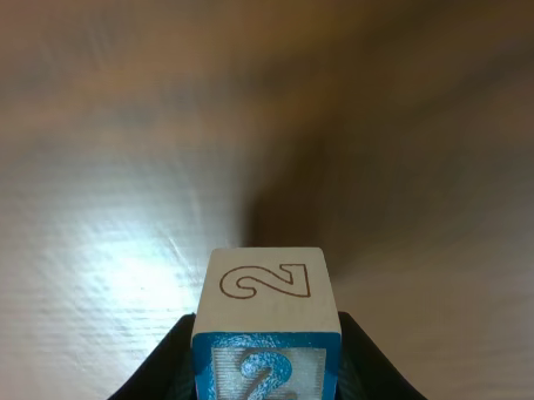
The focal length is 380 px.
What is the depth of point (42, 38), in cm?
10.5
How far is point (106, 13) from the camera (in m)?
0.102
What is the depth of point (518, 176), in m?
0.111
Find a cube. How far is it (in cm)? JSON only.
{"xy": [267, 330], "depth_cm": 7.3}
